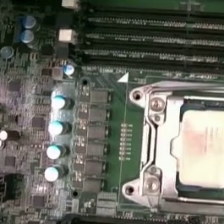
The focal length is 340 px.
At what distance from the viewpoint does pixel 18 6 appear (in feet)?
0.710

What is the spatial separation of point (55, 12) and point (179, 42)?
0.079 m

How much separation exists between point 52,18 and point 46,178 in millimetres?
96

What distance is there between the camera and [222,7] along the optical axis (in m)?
0.194

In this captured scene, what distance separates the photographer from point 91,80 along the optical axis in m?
0.205

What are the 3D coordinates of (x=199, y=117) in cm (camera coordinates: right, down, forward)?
(4.9, 0.3, 18.6)

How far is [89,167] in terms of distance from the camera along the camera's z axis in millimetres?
196

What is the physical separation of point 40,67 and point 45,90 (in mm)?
14

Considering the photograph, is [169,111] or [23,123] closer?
[169,111]

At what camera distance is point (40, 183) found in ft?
0.678

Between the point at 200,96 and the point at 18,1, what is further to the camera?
the point at 18,1

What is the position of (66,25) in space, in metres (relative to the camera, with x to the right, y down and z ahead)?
(-0.025, -0.049, 0.193)

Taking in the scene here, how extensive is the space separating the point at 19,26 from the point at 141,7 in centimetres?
7.6

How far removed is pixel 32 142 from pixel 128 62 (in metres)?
0.074

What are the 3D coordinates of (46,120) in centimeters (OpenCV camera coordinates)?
(-3.8, 0.5, 20.8)

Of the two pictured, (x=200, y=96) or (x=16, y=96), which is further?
(x=16, y=96)

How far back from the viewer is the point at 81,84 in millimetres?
206

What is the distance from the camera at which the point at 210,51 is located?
0.633 ft

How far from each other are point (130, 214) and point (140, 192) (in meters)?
0.016

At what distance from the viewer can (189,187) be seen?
18.8cm

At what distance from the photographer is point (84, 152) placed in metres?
0.203
